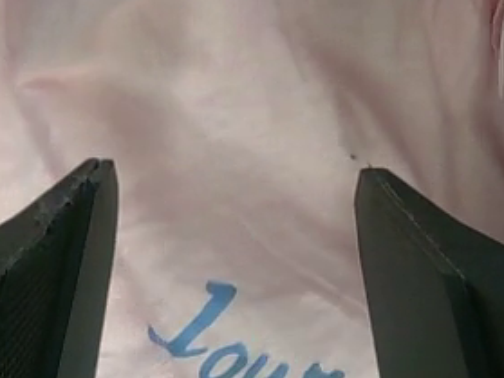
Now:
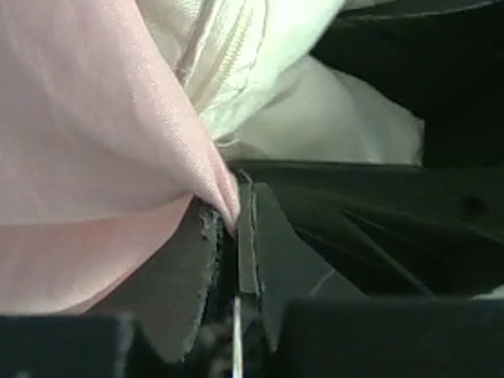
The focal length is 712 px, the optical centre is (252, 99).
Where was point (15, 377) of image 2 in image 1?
on the gripper
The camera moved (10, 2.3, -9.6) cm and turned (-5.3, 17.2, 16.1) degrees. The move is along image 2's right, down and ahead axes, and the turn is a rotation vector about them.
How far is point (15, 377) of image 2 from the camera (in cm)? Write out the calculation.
In image 1: it moves with the camera, so can't triangulate
Depth: about 3.2 cm
